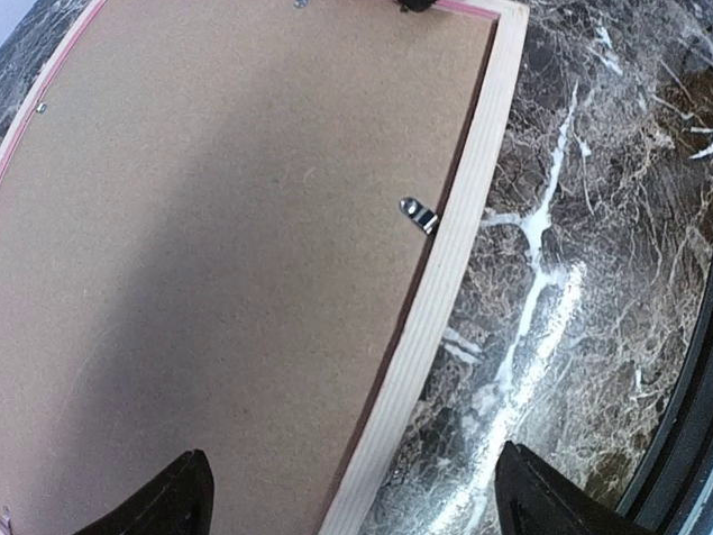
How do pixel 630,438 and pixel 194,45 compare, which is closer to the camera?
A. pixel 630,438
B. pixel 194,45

A

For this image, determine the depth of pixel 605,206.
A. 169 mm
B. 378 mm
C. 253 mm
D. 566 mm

A

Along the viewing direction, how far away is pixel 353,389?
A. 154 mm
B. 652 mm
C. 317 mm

A

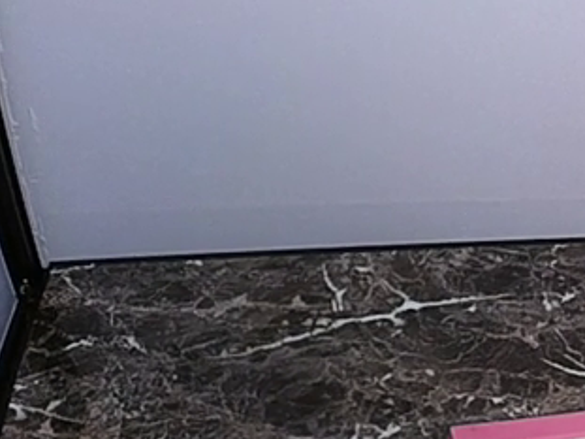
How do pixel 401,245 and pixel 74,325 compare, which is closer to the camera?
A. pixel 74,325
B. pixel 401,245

A

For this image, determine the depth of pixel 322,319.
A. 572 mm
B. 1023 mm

A

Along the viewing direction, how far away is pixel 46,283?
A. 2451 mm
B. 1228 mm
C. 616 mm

C

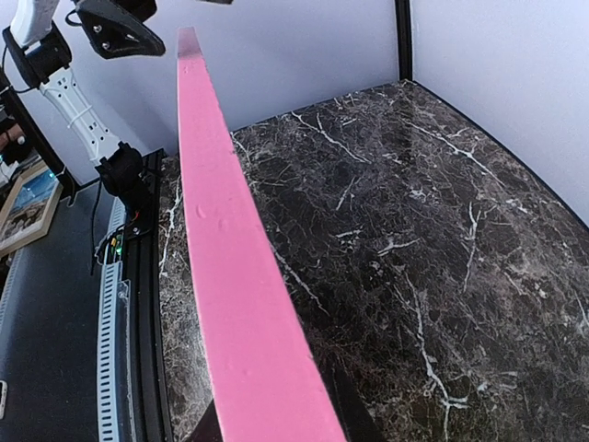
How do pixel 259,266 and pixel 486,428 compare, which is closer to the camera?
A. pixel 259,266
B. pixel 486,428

A

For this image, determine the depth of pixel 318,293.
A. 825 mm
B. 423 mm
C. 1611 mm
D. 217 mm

B

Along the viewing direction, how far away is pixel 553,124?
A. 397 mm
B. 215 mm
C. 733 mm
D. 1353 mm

A

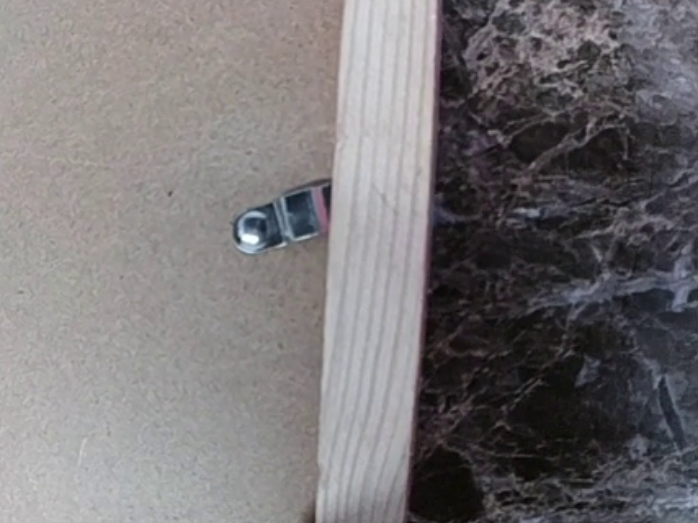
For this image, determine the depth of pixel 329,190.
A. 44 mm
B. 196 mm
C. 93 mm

C

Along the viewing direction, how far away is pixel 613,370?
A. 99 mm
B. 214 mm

A

